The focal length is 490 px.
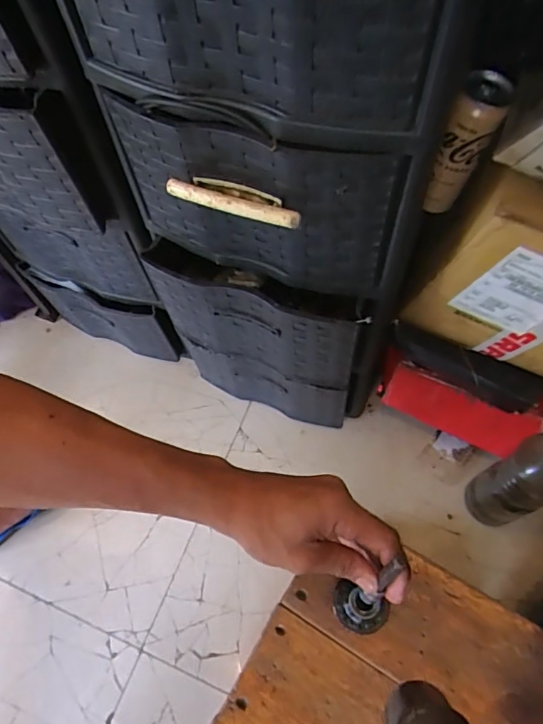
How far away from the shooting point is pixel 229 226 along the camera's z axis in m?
0.556

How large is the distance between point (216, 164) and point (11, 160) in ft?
0.835

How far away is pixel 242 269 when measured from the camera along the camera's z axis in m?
0.625

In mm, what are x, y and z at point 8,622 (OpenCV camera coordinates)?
(-441, 436, 823)

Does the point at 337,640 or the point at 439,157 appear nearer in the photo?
the point at 337,640

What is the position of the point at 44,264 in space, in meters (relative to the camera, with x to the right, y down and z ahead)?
(-0.403, -0.174, 0.873)

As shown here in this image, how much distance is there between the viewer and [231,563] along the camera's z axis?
0.836 m

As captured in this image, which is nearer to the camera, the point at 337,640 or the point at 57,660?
the point at 337,640

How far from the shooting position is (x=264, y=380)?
32.73 inches

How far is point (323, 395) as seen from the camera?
77.6 centimetres

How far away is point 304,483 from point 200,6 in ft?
1.184

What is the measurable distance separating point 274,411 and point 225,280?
374 mm

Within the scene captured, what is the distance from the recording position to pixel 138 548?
0.866 meters

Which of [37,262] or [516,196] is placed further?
[37,262]

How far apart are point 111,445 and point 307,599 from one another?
24.0 cm

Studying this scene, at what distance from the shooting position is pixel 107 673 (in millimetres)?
785

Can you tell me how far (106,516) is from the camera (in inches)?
35.29

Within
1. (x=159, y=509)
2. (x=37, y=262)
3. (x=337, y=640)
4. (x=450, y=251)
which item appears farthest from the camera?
(x=37, y=262)

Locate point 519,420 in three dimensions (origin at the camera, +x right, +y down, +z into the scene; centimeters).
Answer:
(38.0, 8.9, 75.2)

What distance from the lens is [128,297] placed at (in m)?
0.839

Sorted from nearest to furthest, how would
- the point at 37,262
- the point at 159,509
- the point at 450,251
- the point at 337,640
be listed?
the point at 159,509 → the point at 337,640 → the point at 450,251 → the point at 37,262

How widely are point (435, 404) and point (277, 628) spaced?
18.91 inches

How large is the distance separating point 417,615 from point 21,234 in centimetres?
77.7
